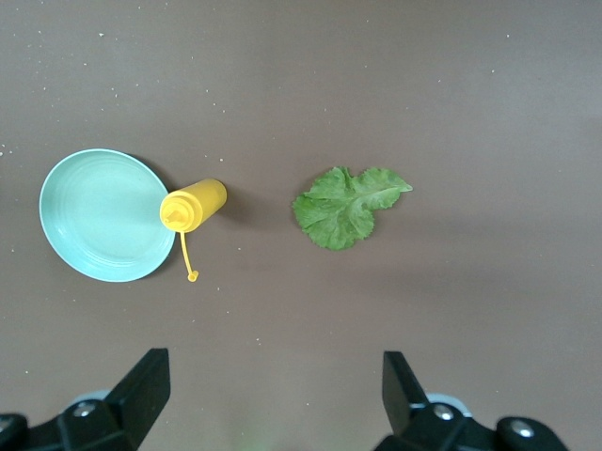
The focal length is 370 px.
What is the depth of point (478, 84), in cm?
49.4
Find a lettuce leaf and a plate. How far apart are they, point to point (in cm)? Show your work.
Lettuce leaf: at (333, 211), depth ≈ 53.5 cm
Plate: at (101, 197), depth ≈ 53.5 cm
Offset in the image plane ≈ 34.4 cm
Depth offset = 53.5 − 53.5 = 0.0 cm
Distance = √(offset in the image plane² + depth offset²) = √(34.4² + 0.0²) = 34.4 cm
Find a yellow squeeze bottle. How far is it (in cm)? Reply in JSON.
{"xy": [186, 207], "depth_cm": 38.9}
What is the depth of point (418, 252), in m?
0.557
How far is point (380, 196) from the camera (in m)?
0.521
